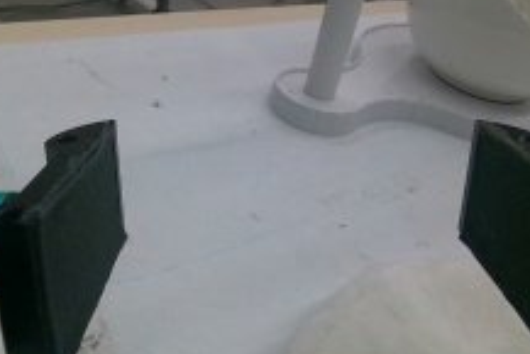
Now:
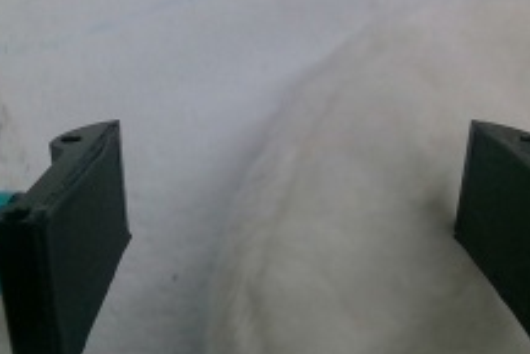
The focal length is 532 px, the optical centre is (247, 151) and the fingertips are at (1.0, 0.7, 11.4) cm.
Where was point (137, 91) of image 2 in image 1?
[194, 315]
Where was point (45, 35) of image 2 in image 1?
[132, 271]
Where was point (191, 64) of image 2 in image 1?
[232, 297]
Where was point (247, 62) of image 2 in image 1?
[272, 297]
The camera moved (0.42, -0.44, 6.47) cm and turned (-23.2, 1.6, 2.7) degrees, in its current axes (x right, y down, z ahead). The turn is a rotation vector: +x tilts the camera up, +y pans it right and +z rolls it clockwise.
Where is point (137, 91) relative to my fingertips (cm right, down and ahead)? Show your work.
In image 1: (194, 315)
Lens distortion: small
Corrected for the turn = (194, 315) rotated by (23.2, -1.6, -2.7) degrees = (184, 97)
Shift in x = 184 - 137 = 47 px
Pixels from centre = 184 - 247 = -63 px
Depth = (focal length * move right - pixels from centre * move ahead) / shift = (532 * 0.42 - (-63) * 6.47) / 47 = (223.44 - (-407.61)) / 47 = 631.05 / 47 = 13.4 cm
Right of the camera = (x - centre x) * depth / focal length = (137 - 247) * 13.4 / 532 = -2.8 cm
Down from the camera = (y - centre y) * depth / focal length = (91 - 151) * 13.4 / 532 = -1.5 cm
From the fingertips = (right, down, depth) - fingertips = (-2.8, -1.5, 13.4) - (1.0, 0.7, 11.4) = (-3.8, -2.2, 2.0) cm
Between the fingers? no
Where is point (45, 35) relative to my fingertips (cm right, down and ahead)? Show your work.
In image 1: (132, 271)
Lens distortion: small
Corrected for the turn = (132, 271) rotated by (23.2, -1.6, -2.7) degrees = (118, 58)
Shift in x = 118 - 45 = 73 px
Pixels from centre = 118 - 247 = -129 px
Depth = (focal length * move right - pixels from centre * move ahead) / shift = (532 * 0.42 - (-129) * 6.47) / 73 = (223.44 - (-834.63)) / 73 = 1058.07 / 73 = 14.5 cm
Right of the camera = (x - centre x) * depth / focal length = (45 - 247) * 14.5 / 532 = -5.5 cm
Down from the camera = (y - centre y) * depth / focal length = (35 - 151) * 14.5 / 532 = -3.2 cm
From the fingertips = (right, down, depth) - fingertips = (-5.5, -3.2, 14.5) - (1.0, 0.7, 11.4) = (-6.5, -3.9, 3.1) cm
Between the fingers? no
